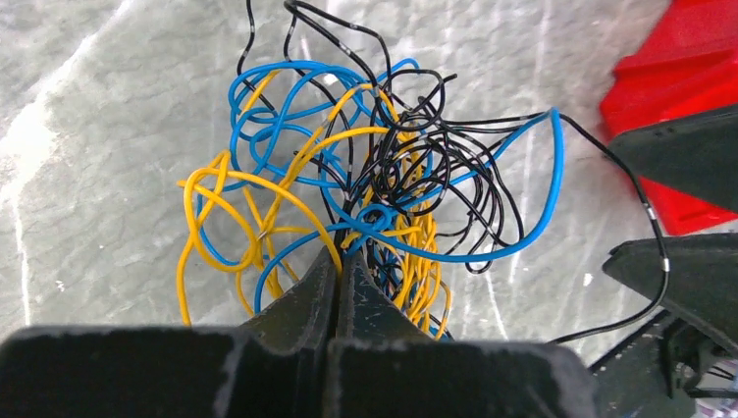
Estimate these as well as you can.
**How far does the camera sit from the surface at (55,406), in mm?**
approximately 30 millimeters

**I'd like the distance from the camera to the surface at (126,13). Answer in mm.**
approximately 159 millimeters

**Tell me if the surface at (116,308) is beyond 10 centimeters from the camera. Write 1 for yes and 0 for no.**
1

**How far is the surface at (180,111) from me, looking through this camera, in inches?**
approximately 6.8 inches

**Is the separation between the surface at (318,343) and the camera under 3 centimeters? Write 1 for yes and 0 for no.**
0

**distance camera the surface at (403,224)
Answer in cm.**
approximately 15.3 centimeters

